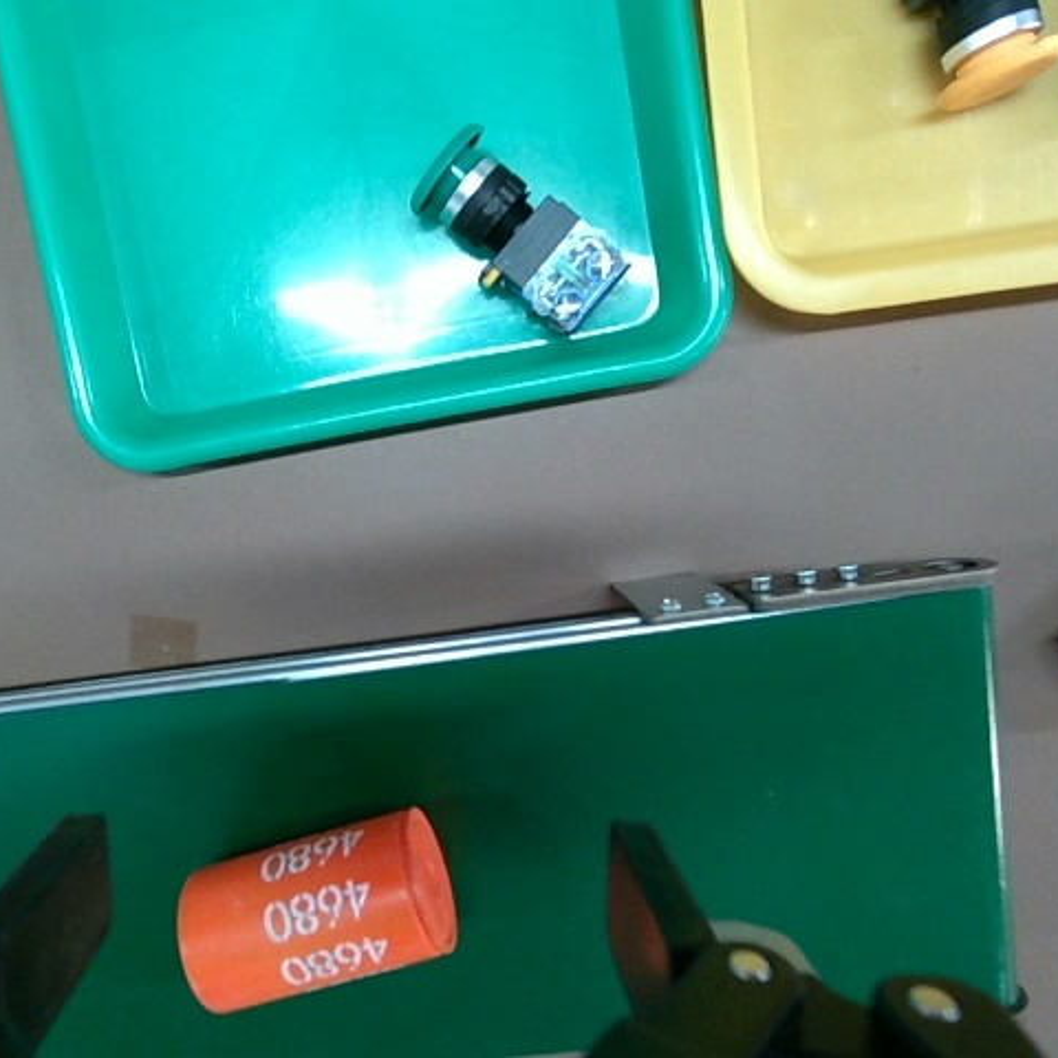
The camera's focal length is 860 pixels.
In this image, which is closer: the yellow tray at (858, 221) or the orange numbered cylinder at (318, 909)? orange numbered cylinder
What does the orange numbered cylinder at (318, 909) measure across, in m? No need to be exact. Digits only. 0.04
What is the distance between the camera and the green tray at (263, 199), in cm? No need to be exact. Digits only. 34
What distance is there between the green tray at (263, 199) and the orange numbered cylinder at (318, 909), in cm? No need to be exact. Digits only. 26
